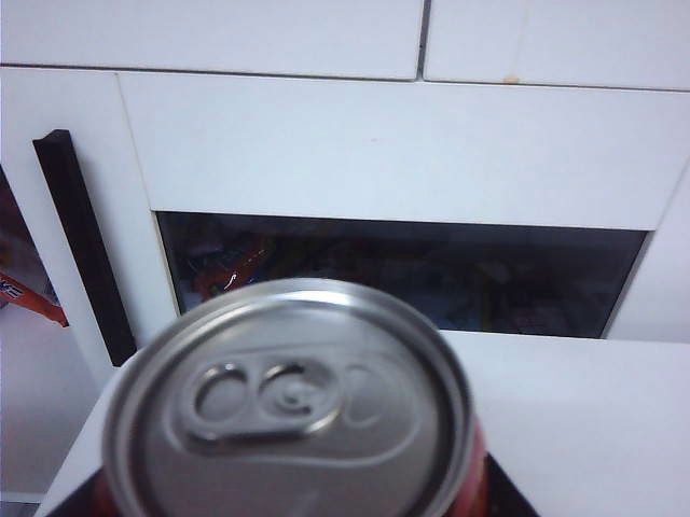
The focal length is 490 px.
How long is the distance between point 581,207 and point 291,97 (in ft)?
0.483

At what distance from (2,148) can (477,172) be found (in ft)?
0.735

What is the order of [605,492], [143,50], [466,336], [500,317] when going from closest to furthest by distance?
[605,492], [143,50], [466,336], [500,317]

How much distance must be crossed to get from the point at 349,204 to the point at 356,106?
1.95 inches

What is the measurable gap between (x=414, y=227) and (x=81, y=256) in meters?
0.171

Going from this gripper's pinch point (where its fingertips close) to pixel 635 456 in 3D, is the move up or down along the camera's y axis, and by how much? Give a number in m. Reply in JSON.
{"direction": "down", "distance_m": 0.041}

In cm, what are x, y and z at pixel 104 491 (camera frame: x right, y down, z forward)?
(-3.9, 3.7, 7.8)

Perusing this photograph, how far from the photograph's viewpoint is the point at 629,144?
220mm

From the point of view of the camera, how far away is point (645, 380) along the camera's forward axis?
22.4cm

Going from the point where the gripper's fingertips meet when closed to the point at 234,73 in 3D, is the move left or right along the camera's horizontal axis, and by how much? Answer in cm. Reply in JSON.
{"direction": "left", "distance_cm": 4.1}

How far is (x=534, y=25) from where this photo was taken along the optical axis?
19.3 cm

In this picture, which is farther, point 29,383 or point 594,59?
point 29,383

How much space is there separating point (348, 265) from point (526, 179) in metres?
0.101

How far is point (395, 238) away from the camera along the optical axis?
10.09 inches

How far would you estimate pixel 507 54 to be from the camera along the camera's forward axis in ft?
0.654

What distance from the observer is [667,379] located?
0.224 m

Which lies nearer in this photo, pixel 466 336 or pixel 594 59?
pixel 594 59

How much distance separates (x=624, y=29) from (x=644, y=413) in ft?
0.516

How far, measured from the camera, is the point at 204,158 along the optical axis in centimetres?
23.2

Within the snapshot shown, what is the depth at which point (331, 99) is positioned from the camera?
0.213m

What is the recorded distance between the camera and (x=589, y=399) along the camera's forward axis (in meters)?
0.214

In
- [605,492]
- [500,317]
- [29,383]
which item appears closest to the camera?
[605,492]

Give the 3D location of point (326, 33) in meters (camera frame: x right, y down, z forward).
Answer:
(-0.010, -0.090, 0.198)

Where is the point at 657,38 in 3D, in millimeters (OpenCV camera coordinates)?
(120, -86, 193)

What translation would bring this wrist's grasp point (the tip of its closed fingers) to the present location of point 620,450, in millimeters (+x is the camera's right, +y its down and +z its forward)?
(115, 39, 98)

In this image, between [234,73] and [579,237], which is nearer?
[234,73]

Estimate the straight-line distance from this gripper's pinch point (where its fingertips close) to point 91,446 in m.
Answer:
0.135
